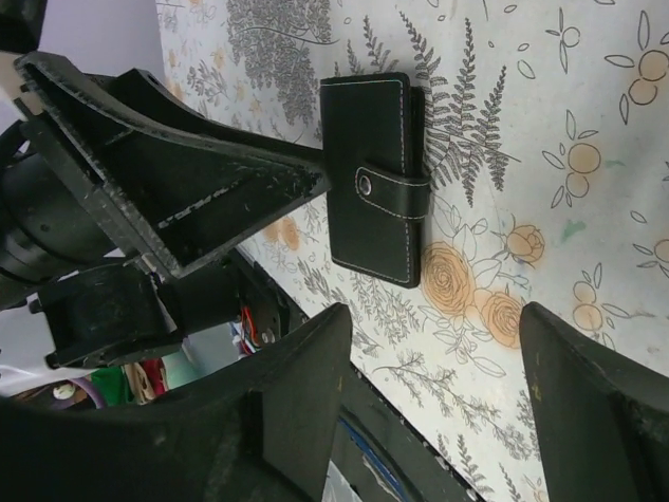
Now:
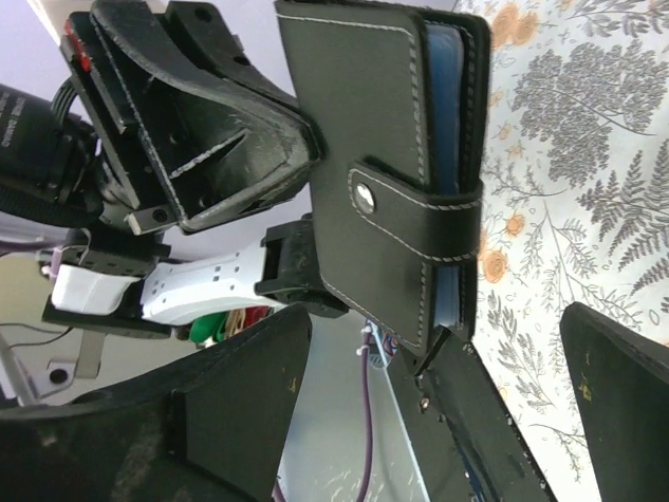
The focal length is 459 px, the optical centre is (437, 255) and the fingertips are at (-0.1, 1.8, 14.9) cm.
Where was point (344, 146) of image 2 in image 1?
out of view
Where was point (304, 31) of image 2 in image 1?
out of view
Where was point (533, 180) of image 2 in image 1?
[279, 132]
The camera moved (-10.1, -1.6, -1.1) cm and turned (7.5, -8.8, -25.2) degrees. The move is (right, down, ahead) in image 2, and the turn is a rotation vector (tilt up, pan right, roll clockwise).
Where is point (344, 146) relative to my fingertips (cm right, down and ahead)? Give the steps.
Match in image 1: out of view, so can't triangulate
Depth ~ 14.8 cm
Right of the camera = (x - centre x) * depth / focal length = (344 - 437) * 14.8 / 459 = -3.0 cm
Down from the camera = (y - centre y) * depth / focal length = (146 - 255) * 14.8 / 459 = -3.5 cm
Offset = (right, down, depth) - fingertips = (-3.0, -3.5, 14.8) - (-0.1, 1.8, 14.9) = (-2.9, -5.3, -0.1) cm
Would closing now pinch that exact spot? no
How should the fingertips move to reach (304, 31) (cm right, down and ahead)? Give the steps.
Match in image 1: out of view, so can't triangulate
Depth ~ 13.3 cm
Right of the camera = (x - centre x) * depth / focal length = (304 - 437) * 13.3 / 459 = -3.9 cm
Down from the camera = (y - centre y) * depth / focal length = (31 - 255) * 13.3 / 459 = -6.5 cm
Offset = (right, down, depth) - fingertips = (-3.9, -6.5, 13.3) - (-0.1, 1.8, 14.9) = (-3.8, -8.3, -1.6) cm
Would closing now pinch that exact spot? no
